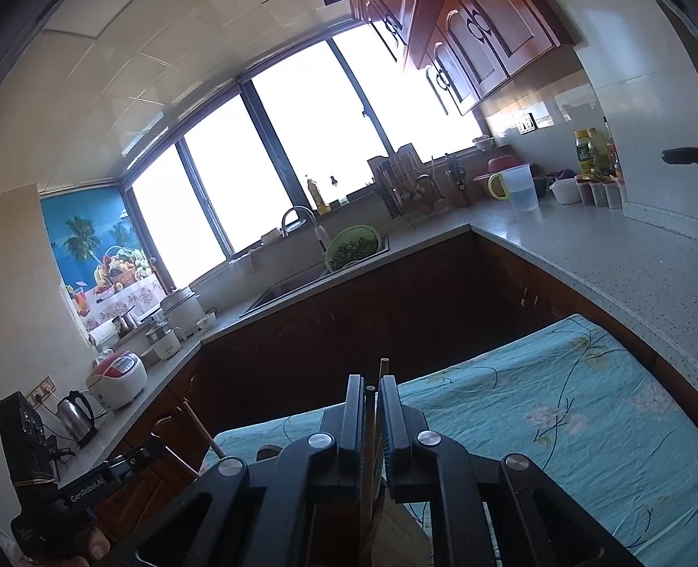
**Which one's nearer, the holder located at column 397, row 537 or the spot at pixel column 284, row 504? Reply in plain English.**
The spot at pixel column 284, row 504 sits closer.

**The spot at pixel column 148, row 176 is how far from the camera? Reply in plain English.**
Close to 1.738m.

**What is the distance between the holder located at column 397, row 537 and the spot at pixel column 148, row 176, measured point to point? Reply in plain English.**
About 2.478m, straight-line.

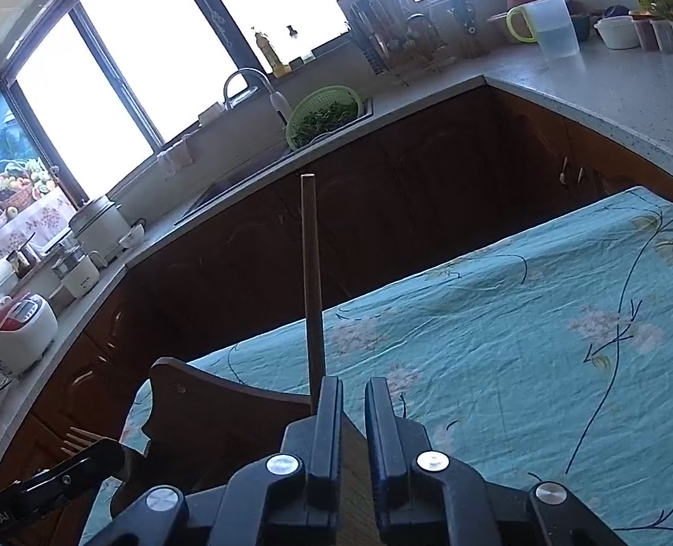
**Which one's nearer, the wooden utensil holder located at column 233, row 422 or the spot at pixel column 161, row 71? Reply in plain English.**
The wooden utensil holder located at column 233, row 422 sits closer.

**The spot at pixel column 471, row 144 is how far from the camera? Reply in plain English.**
Close to 1.004m.

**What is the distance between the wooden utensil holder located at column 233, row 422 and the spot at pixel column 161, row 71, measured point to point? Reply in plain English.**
About 1.894m, straight-line.

